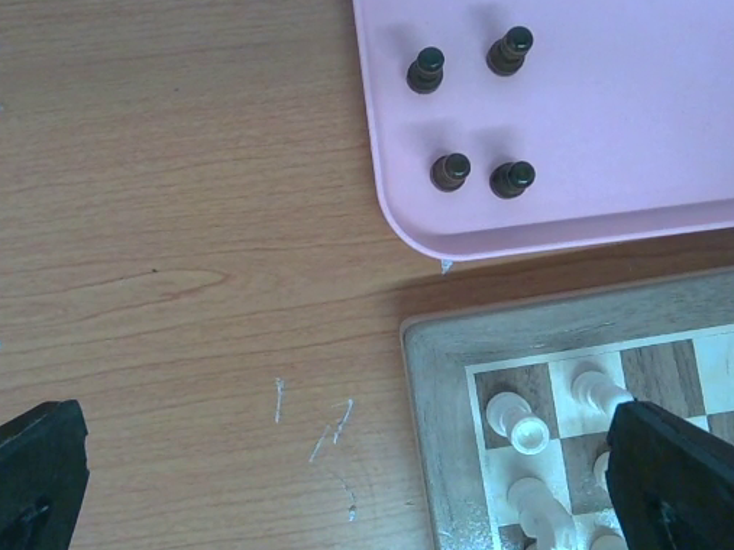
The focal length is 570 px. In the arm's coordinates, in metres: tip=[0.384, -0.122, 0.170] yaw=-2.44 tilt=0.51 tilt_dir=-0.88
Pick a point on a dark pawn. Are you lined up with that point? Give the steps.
Dark pawn: at (508, 52)
Going straight down, the gripper lands at: (346, 336)
Gap right in the image ~ 0.067 m
Gap up in the image ~ 0.118 m
Image right, in the arm's axes = (cos(yaw), sin(yaw)) = (cos(-2.44), sin(-2.44)) = (-0.764, -0.645)
Image up, in the arm's axes = (-sin(yaw), cos(yaw)) = (0.645, -0.764)
Move = gap right * image right + gap up * image up = 0.067 * (-0.764, -0.645) + 0.118 * (0.645, -0.764) = (0.025, -0.133) m
Target = tip + move = (0.384, -0.122) + (0.025, -0.133) = (0.409, -0.255) m
Length of the move = sqrt(0.025**2 + (-0.133)**2) = 0.135 m
Lined up (within 0.02 m)? 0.135 >= 0.02, so no
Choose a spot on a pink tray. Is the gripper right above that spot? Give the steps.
Pink tray: at (656, 106)
Going straight down, the gripper lands at: (346, 336)
Gap right in the image ~ 0.140 m
Gap up in the image ~ 0.102 m
Image right, in the arm's axes = (cos(yaw), sin(yaw)) = (cos(-2.44), sin(-2.44)) = (-0.764, -0.645)
Image up, in the arm's axes = (-sin(yaw), cos(yaw)) = (0.645, -0.764)
Move = gap right * image right + gap up * image up = 0.140 * (-0.764, -0.645) + 0.102 * (0.645, -0.764) = (-0.041, -0.168) m
Target = tip + move = (0.384, -0.122) + (-0.041, -0.168) = (0.343, -0.290) m
Length of the move = sqrt((-0.041)**2 + (-0.168)**2) = 0.173 m
Lined up (within 0.02 m)? 0.173 >= 0.02, so no
